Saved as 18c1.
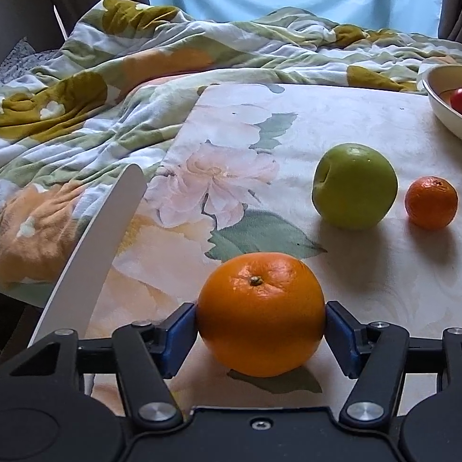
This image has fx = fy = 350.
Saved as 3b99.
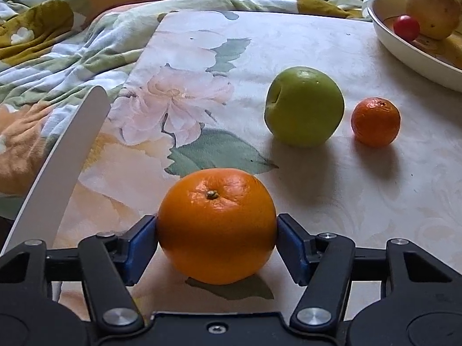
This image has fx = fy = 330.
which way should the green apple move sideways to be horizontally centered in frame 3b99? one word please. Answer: Left.
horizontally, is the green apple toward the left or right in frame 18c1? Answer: Right.
